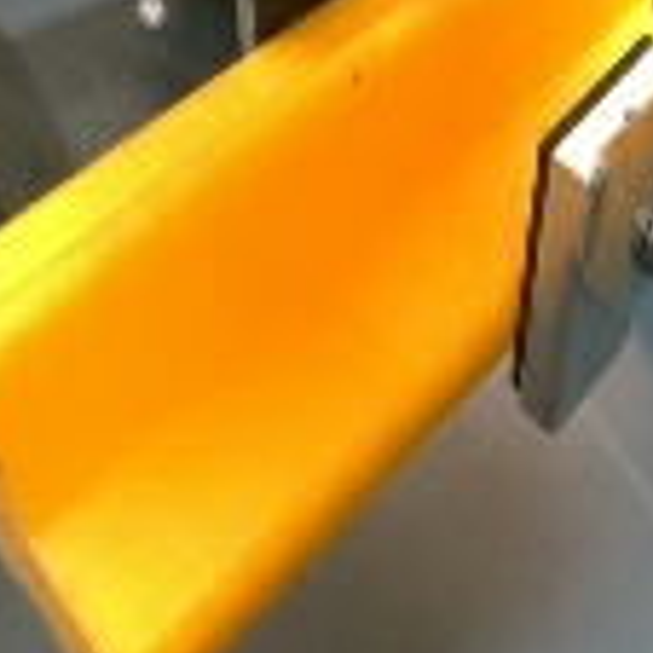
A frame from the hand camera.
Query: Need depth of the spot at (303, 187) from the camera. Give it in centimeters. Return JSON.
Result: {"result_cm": 13.9}
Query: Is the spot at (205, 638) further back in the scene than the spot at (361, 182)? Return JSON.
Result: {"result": false}
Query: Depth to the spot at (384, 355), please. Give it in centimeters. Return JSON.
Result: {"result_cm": 13.6}
